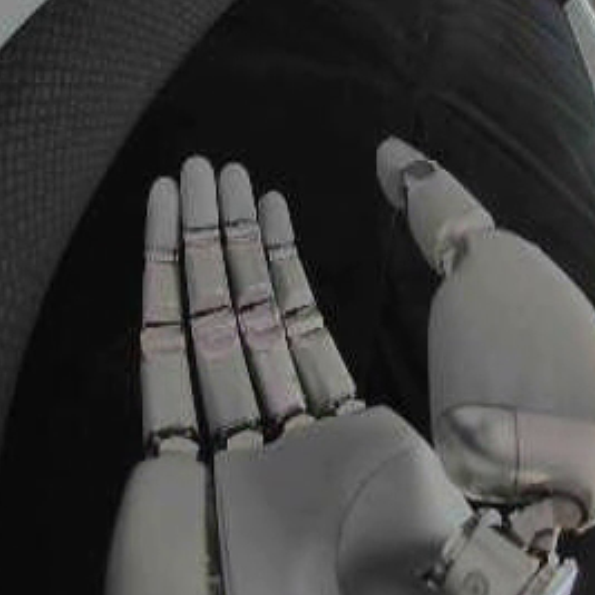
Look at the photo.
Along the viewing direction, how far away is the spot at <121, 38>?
18.3 centimeters.
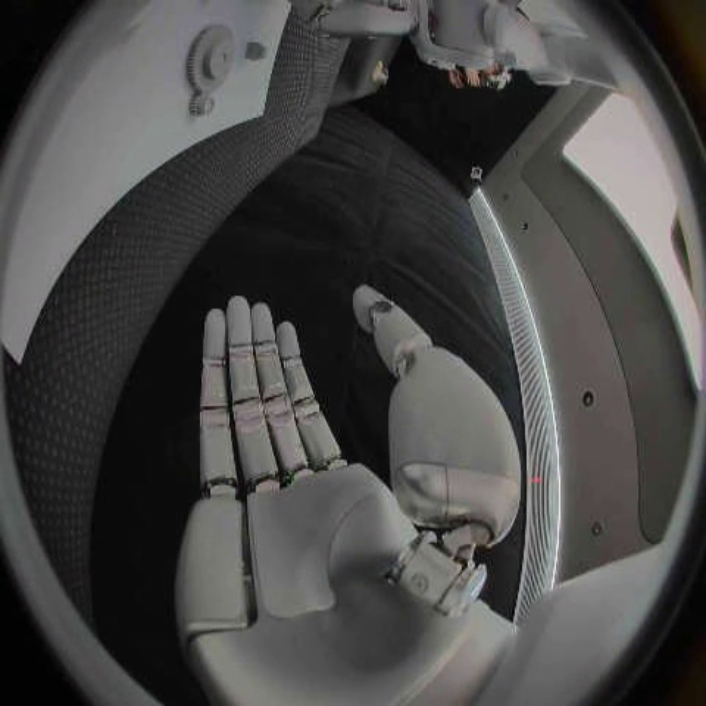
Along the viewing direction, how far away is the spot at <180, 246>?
19.5 centimeters.
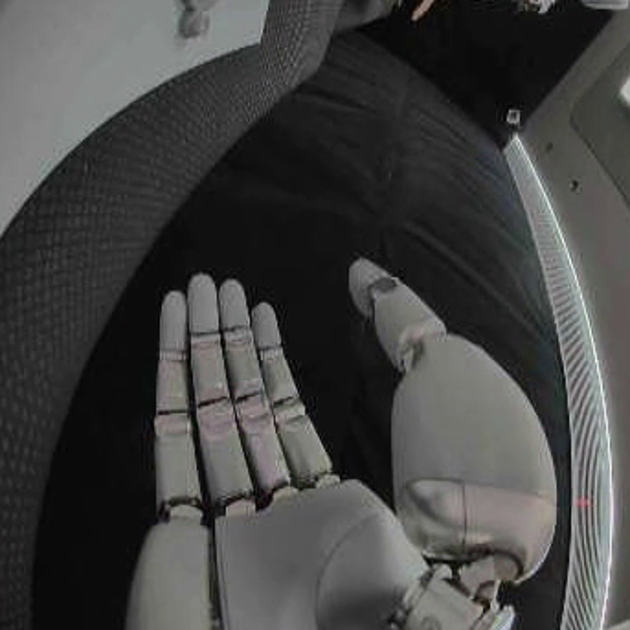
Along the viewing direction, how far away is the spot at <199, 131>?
26.0 centimeters.
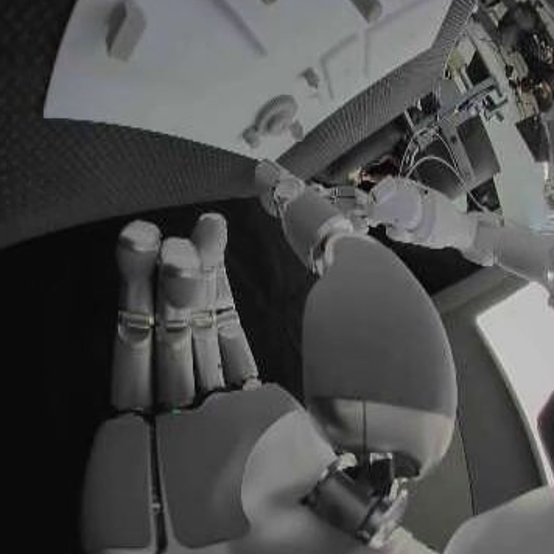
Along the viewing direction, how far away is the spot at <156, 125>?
15.3 centimeters.
